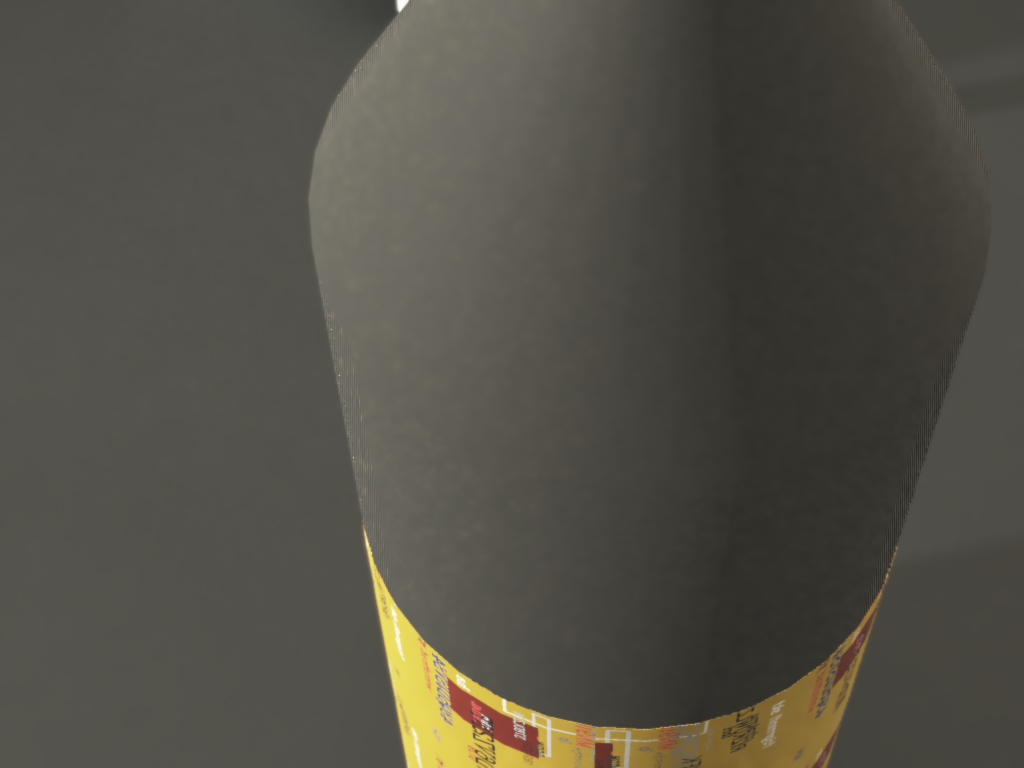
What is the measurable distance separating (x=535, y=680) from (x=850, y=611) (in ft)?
0.16

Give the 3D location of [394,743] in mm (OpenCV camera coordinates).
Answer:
(-27, 84, 466)

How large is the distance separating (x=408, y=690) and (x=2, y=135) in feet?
0.91

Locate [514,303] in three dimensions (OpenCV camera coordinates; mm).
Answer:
(0, -9, 228)

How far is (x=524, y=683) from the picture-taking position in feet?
0.97

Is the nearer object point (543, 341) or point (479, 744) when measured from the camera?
point (543, 341)

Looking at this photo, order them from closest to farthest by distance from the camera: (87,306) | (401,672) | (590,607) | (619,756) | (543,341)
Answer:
1. (543,341)
2. (590,607)
3. (619,756)
4. (401,672)
5. (87,306)

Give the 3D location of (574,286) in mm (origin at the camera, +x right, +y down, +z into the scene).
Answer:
(7, -11, 224)

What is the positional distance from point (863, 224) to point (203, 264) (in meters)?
0.33

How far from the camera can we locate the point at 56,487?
503 mm

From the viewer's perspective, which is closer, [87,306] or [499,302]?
[499,302]

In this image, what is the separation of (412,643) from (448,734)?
0.03 m

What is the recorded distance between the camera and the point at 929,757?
461 mm

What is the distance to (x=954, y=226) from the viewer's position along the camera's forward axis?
0.24 m

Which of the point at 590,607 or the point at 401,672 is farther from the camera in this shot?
the point at 401,672

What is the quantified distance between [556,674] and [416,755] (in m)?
0.10

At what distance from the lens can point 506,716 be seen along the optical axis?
0.31m

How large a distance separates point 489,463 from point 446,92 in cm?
4.6

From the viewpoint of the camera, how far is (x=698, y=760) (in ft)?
1.04

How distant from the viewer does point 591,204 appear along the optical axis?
219mm

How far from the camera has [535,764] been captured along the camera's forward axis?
0.32m

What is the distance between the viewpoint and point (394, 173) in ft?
0.78

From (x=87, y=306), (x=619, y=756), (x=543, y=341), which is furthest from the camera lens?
(x=87, y=306)
